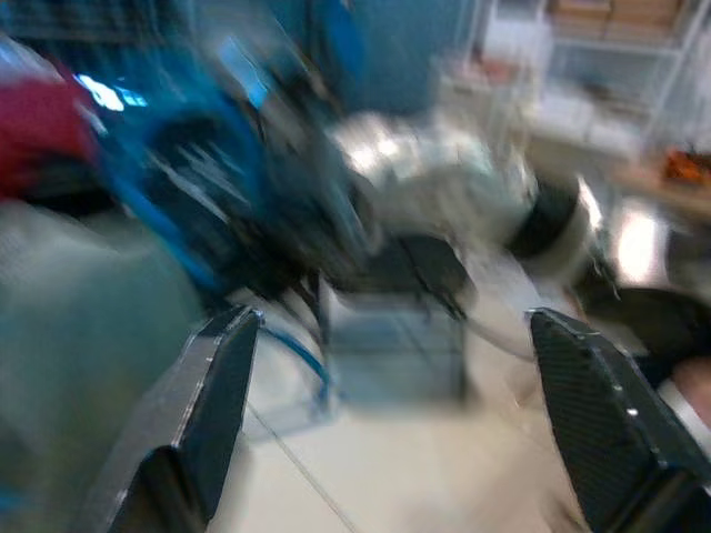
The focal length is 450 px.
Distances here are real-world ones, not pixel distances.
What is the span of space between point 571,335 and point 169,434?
3.03 inches

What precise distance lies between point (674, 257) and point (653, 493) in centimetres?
27.1

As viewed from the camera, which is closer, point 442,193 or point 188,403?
point 188,403

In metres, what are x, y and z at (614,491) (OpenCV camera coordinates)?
(0.042, 0.037, 0.074)

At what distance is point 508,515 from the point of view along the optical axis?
0.869 meters

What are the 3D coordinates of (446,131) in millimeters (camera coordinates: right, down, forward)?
(54, -84, 286)

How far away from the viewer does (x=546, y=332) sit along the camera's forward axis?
0.103 m

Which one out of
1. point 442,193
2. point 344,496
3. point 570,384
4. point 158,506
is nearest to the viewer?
point 158,506

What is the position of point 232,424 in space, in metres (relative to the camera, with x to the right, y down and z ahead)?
(-0.024, 0.031, 0.086)

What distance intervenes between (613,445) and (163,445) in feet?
0.234

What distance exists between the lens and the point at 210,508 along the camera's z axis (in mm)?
74

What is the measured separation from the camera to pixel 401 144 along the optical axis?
10.86 inches

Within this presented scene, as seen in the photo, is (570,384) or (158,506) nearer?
(158,506)

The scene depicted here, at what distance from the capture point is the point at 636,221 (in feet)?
1.053

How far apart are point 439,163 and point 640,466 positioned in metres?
0.224

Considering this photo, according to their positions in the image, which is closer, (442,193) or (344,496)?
(442,193)

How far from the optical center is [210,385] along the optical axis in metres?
0.077

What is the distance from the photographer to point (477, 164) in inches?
10.75

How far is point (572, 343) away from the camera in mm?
91

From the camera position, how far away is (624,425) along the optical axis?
73 mm

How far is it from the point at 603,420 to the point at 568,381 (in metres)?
0.013

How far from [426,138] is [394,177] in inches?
1.39

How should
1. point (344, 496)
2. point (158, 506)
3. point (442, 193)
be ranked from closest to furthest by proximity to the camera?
point (158, 506) → point (442, 193) → point (344, 496)
